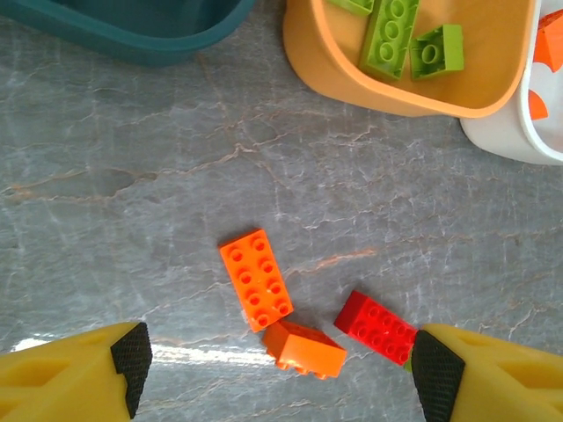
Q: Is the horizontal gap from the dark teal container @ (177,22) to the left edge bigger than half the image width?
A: No
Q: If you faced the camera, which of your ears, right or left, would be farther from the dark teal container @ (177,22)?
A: Left
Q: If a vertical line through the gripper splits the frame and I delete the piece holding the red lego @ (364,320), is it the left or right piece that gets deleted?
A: Right
